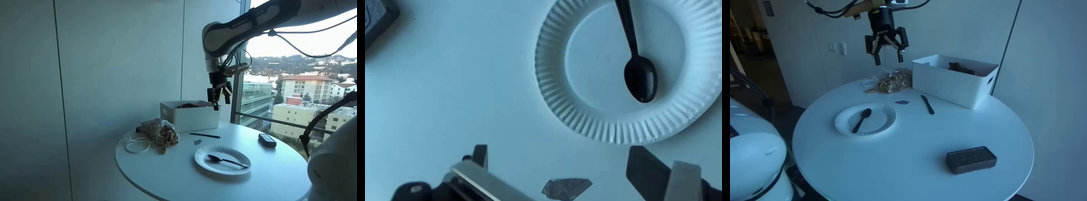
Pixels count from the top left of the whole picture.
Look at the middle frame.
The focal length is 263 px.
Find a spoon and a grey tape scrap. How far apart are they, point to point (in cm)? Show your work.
Spoon: pixel (641, 79), depth ≈ 32.0 cm
Grey tape scrap: pixel (567, 188), depth ≈ 39.1 cm
Offset across the image ≈ 17.0 cm
Depth offset = 39.1 − 32.0 = 7.1 cm
Total distance = √(offset across the image² + depth offset²) = √(17.0² + 7.1²) = 18.4 cm
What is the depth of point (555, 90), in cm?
35.5
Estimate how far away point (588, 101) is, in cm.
35.4
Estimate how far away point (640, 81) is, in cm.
32.1
